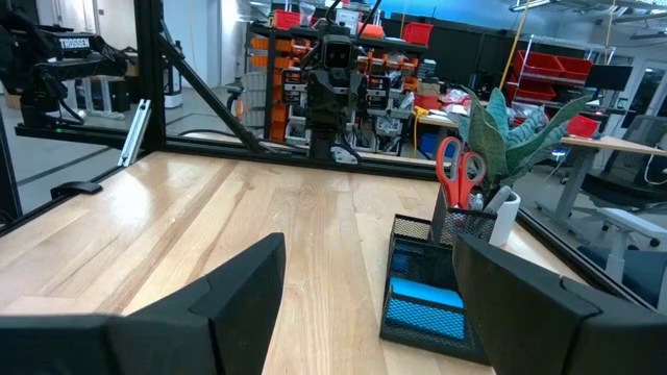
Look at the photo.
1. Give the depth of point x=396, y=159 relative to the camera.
2.8 ft
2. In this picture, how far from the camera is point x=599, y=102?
12.9 ft
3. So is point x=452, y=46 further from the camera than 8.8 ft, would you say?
Yes
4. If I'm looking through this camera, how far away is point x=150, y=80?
2.2 ft
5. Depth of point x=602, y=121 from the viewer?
12.0 ft
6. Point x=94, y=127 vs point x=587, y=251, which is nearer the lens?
Point x=94, y=127
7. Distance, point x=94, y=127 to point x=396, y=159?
2.4 ft
